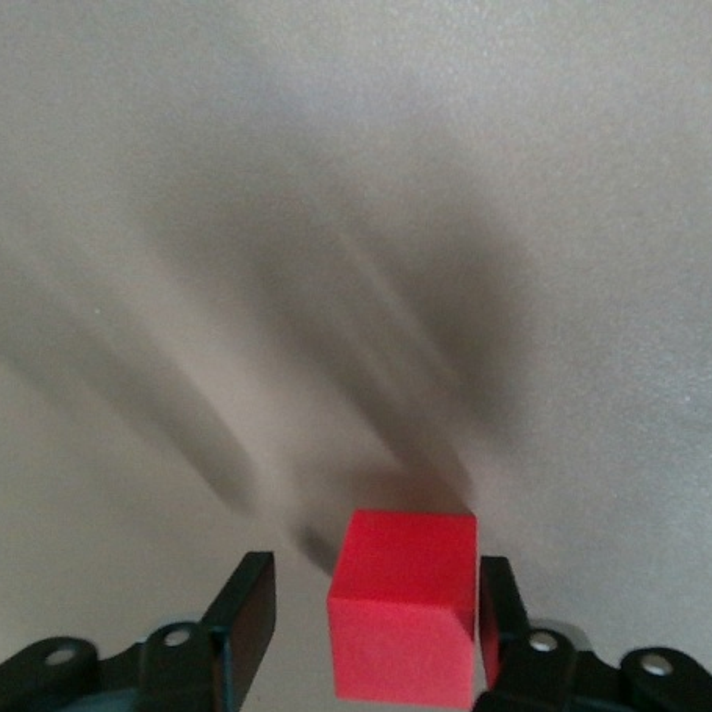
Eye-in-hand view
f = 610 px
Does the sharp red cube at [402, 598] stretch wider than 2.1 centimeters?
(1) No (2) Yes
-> 2
